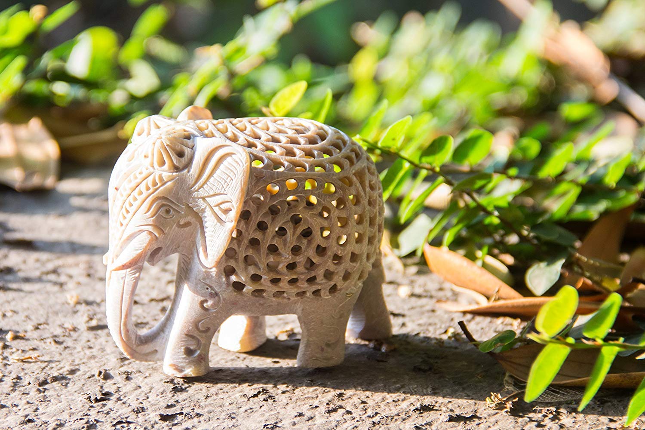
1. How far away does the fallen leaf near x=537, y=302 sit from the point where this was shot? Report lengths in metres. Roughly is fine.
0.33m
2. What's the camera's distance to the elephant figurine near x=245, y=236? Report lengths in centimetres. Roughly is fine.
29cm
